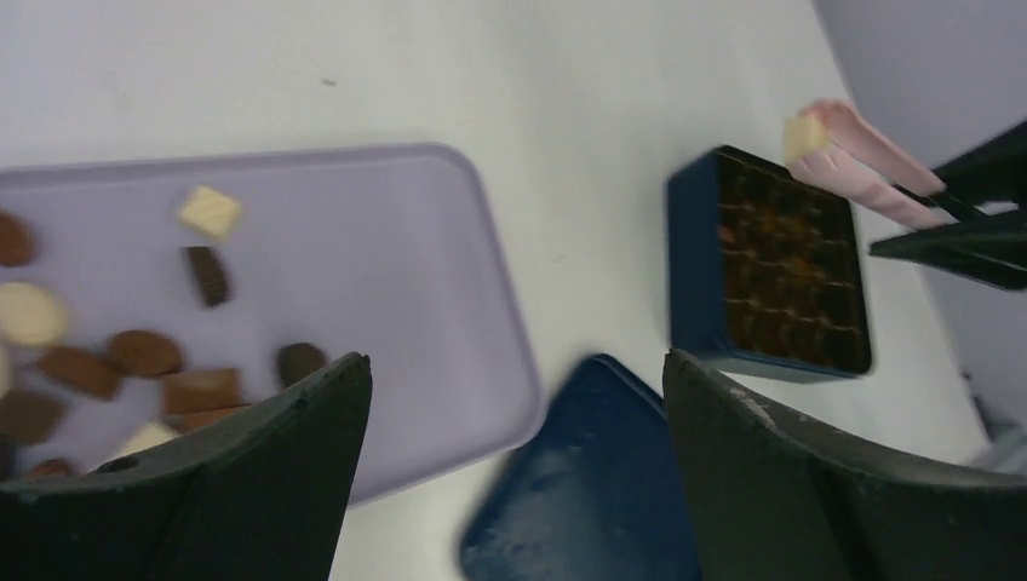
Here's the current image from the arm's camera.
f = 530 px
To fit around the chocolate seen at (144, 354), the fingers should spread 2.4 cm.
